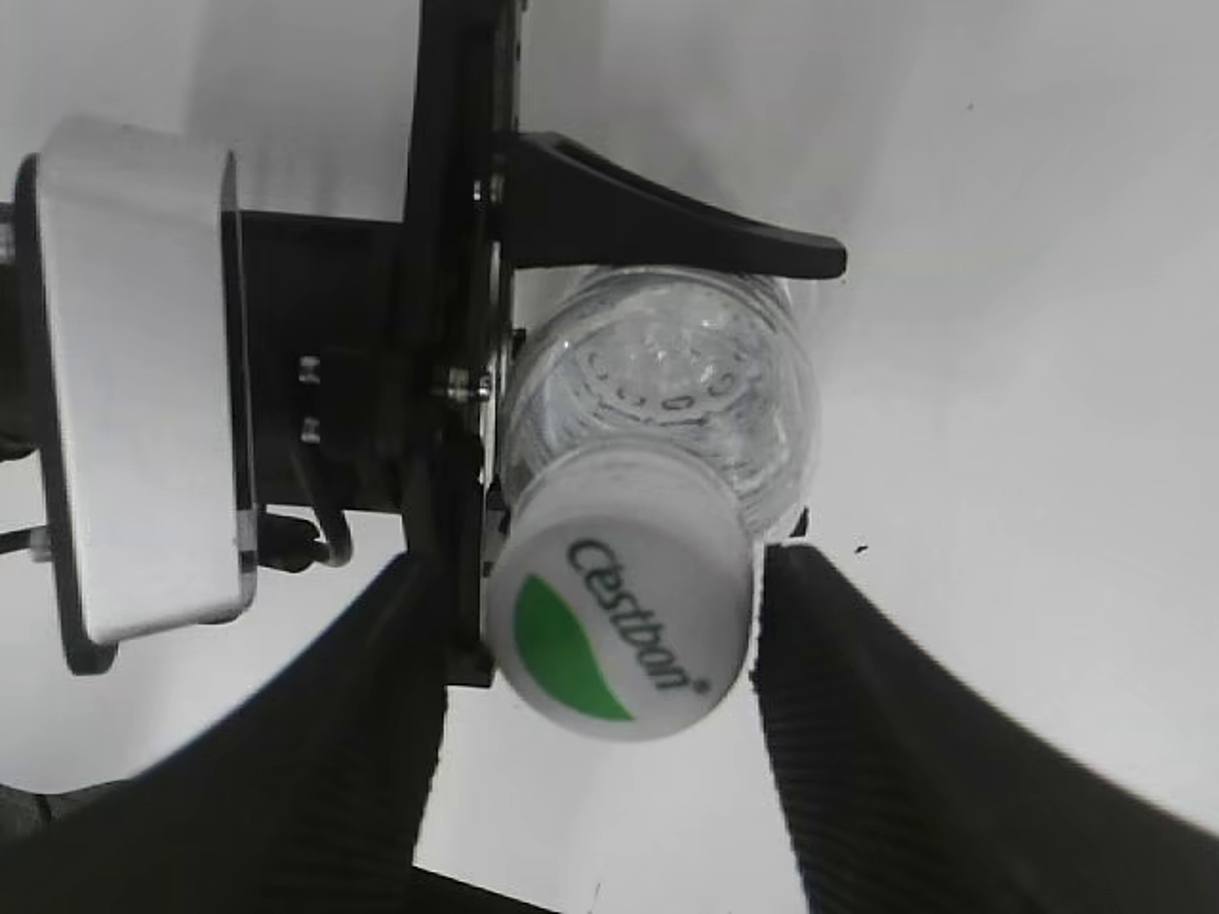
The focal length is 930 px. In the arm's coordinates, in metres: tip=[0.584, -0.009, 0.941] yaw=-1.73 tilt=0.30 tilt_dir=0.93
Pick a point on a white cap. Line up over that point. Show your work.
White cap: at (614, 615)
Where the gripper would land: (605, 617)
Gap right in the picture ≈ 0.005 m
Gap up in the picture ≈ 0.009 m
Picture right, in the arm's axes = (cos(yaw), sin(yaw)) = (cos(-1.73), sin(-1.73)) = (-0.159, -0.987)
Picture up, in the arm's axes = (-sin(yaw), cos(yaw)) = (0.987, -0.159)
Move = gap right × picture right + gap up × picture up = 0.005 × (-0.159, -0.987) + 0.009 × (0.987, -0.159) = (0.008, -0.006) m
New position = tip + move = (0.584, -0.009) + (0.008, -0.006) = (0.592, -0.015) m
Length of the move = √(0.008² + (-0.006)²) = 0.010 m
Lined up to begin with (within 0.02 m)? 0.010 < 0.02, so yes
